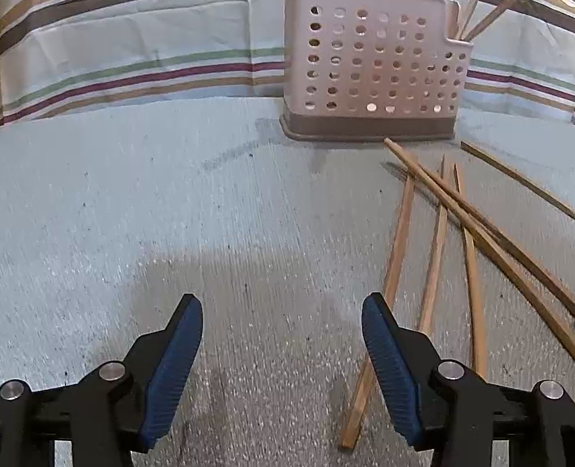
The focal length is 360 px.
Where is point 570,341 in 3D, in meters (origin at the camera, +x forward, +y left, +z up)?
(0.149, -0.160, -0.064)

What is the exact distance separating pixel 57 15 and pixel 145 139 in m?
0.319

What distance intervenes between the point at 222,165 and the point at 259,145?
0.047 meters

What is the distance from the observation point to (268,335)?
163mm

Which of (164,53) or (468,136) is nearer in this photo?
(468,136)

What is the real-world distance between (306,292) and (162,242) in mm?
92

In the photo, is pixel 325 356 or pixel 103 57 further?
pixel 103 57

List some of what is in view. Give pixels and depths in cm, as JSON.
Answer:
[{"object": "striped cloth", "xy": [108, 29], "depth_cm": 41.1}, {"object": "pink perforated utensil holder", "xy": [372, 68], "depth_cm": 28.6}, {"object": "grey table", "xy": [50, 245], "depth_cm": 19.9}]

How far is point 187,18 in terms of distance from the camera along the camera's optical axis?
417 mm

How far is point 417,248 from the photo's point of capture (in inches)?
8.36

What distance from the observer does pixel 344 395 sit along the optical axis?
0.460 ft

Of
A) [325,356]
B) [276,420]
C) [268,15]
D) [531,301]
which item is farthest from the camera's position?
[268,15]

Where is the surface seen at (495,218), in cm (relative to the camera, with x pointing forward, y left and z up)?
(23.9, -15.9, 1.0)

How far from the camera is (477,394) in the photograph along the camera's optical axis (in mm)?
68

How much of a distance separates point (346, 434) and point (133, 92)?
20.74 inches

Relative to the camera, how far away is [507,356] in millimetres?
151

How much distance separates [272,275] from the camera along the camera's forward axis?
192 millimetres

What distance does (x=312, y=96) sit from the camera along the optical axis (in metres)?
0.302
